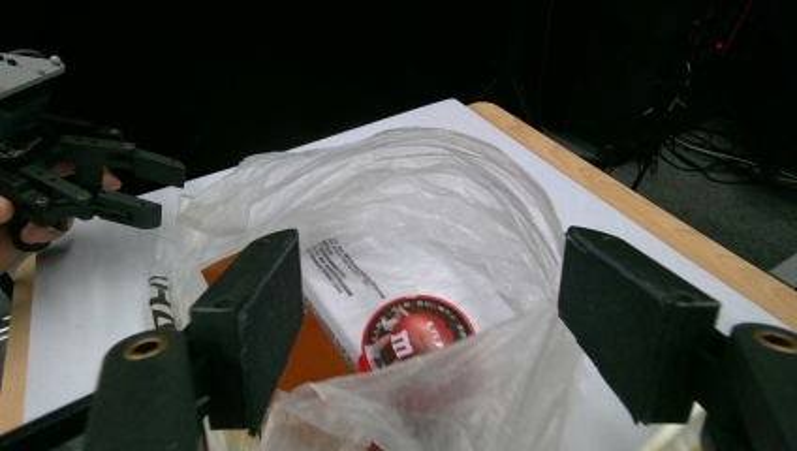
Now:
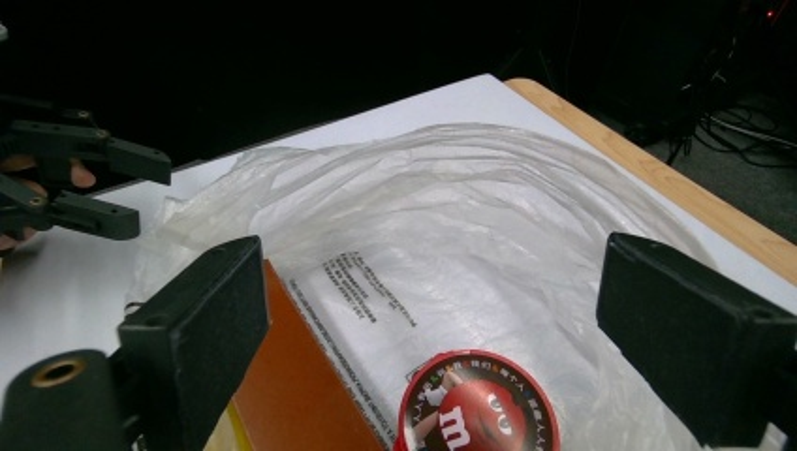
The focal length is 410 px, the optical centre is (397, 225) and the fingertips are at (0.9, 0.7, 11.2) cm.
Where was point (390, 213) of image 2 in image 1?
[362, 205]
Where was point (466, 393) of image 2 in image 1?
[411, 323]
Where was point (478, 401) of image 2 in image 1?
[420, 327]
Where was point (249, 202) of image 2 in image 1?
[249, 193]
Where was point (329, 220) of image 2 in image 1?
[312, 209]
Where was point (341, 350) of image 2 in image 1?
[323, 317]
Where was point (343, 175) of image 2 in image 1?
[323, 173]
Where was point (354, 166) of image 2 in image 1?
[332, 165]
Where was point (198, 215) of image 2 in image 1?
[210, 203]
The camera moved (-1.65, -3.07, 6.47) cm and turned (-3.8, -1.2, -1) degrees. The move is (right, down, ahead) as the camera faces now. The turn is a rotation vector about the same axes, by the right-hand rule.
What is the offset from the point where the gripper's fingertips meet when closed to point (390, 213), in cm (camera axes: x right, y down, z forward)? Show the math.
Same point in image 1: (362, 205)
Lens distortion: small
Corrected for the turn = (362, 205) rotated by (3.8, 1.2, 1) degrees = (371, 177)
Shift in y = 177 − 213 = -36 px
Pixels from centre = 177 − 225 = -48 px
Depth = (focal length × move down − pixels from centre × move ahead) ÷ shift = (410 × (-3.07) − (-48) × 6.47) ÷ (-36) = (-1258.7 − (-310.56)) ÷ (-36) = -948.14 ÷ (-36) = 26.3 cm
Right of the camera = (x − centre x) × depth ÷ focal length = (390 − 397) × 26.3 ÷ 410 = -0.4 cm
Down from the camera = (y − centre y) × depth ÷ focal length = (213 − 225) × 26.3 ÷ 410 = -0.8 cm
Offset = (right, down, depth) − fingertips = (-0.4, -0.8, 26.3) − (0.9, 0.7, 11.2) = (-1.3, -1.5, 15.1) cm
Between the fingers? no
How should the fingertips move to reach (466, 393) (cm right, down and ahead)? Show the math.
Same point in image 1: (411, 323)
Lens distortion: small
Corrected for the turn = (411, 323) rotated by (3.8, 1.2, 1) degrees = (418, 295)
Shift in y = 295 − 393 = -98 px
Pixels from centre = 295 − 225 = 70 px
Depth = (focal length × move down − pixels from centre × move ahead) ÷ shift = (410 × (-3.07) − 70 × 6.47) ÷ (-98) = (-1258.7 − 452.9) ÷ (-98) = -1711.6 ÷ (-98) = 17.5 cm
Right of the camera = (x − centre x) × depth ÷ focal length = (466 − 397) × 17.5 ÷ 410 = 2.9 cm
Down from the camera = (y − centre y) × depth ÷ focal length = (393 − 225) × 17.5 ÷ 410 = 7.2 cm
Offset = (right, down, depth) − fingertips = (2.9, 7.2, 17.5) − (0.9, 0.7, 11.2) = (2.0, 6.5, 6.3) cm
Between the fingers? no
